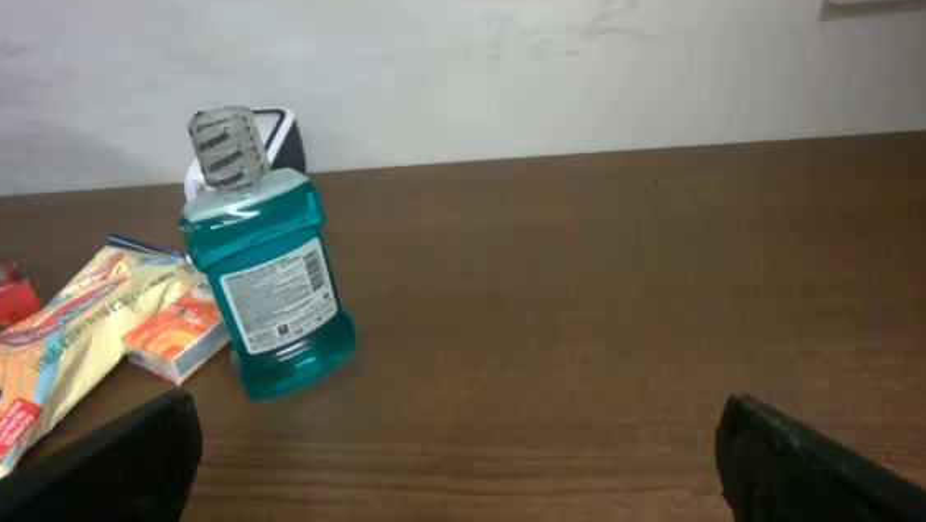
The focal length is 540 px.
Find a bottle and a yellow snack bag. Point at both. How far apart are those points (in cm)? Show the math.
Bottle: at (250, 224), depth ≈ 27.9 cm
Yellow snack bag: at (17, 376), depth ≈ 30.8 cm
Offset in the image plane ≈ 17.3 cm
Depth offset = 30.8 - 27.9 = 2.9 cm
Straight-line distance = √(offset in the image plane² + depth offset²) = √(17.3² + 2.9²) = 17.5 cm
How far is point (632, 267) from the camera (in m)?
0.42
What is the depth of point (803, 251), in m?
0.41
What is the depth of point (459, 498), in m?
0.26
